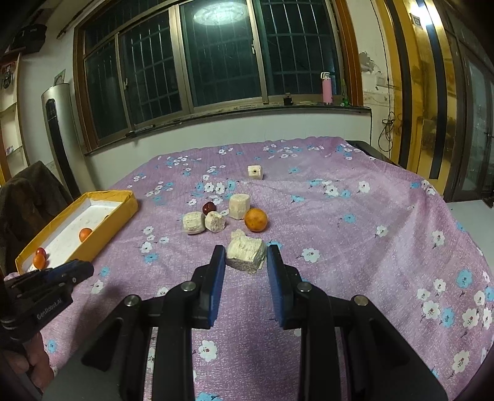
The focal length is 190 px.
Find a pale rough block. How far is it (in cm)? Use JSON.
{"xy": [245, 256], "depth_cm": 11.0}
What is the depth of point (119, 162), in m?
1.51
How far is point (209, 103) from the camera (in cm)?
132.2
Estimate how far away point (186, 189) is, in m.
0.41
